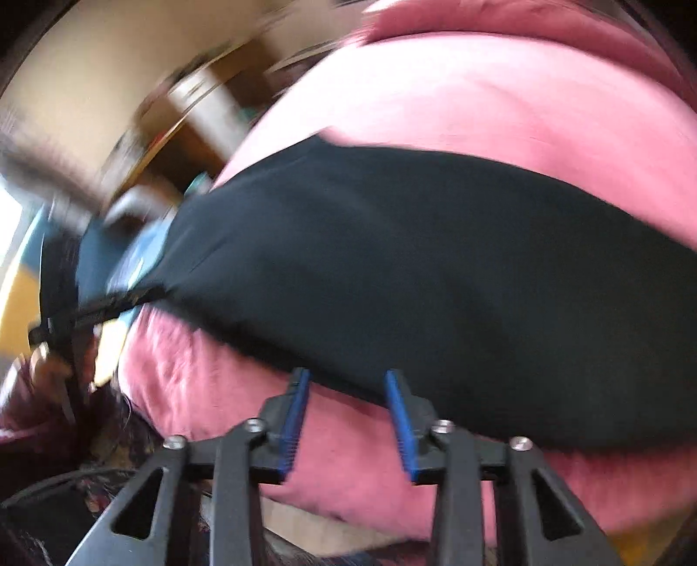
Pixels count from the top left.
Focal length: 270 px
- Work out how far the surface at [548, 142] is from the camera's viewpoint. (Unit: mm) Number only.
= 169
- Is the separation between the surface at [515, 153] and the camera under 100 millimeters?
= No
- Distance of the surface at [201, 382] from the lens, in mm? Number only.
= 194
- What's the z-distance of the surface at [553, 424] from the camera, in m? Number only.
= 0.104
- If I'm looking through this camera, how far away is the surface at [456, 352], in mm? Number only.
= 138
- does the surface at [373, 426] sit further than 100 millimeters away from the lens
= Yes
